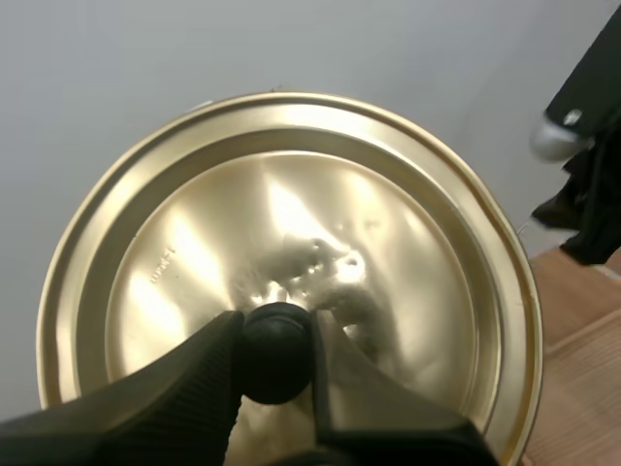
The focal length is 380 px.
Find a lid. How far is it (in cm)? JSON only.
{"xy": [315, 201], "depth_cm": 14.3}
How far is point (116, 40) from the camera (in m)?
0.288
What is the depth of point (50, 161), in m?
0.319
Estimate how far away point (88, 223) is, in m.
0.138
